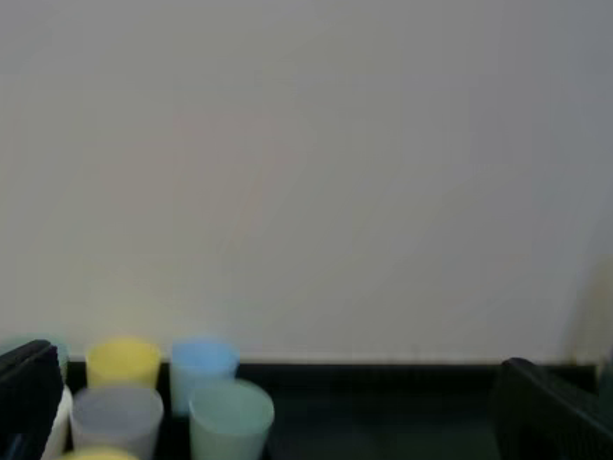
Quick one: depth of the spot at (253, 27)?
[a] 18.9 in
[b] 38.6 in
=> a
Quick one: depth of the spot at (281, 159)?
[a] 13.1 in
[b] 8.3 in
[c] 20.5 in
=> c
Quick one: depth of the spot at (399, 94)?
[a] 21.4 in
[b] 14.0 in
=> a
Quick one: depth of the spot at (55, 94)?
[a] 10.1 in
[b] 17.2 in
[c] 29.3 in
=> b
